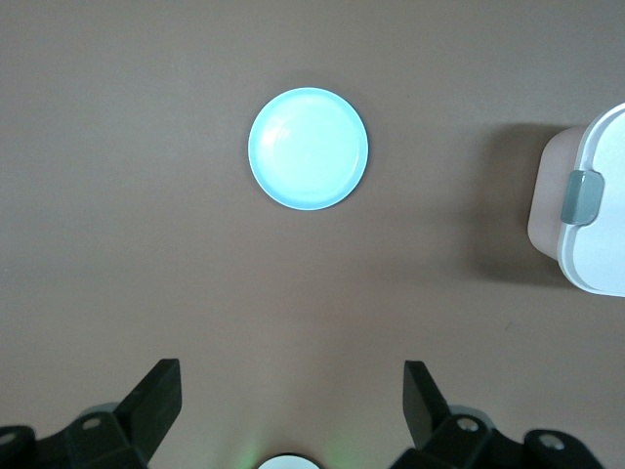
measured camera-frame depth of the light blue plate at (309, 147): 594 mm
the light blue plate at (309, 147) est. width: 185 mm
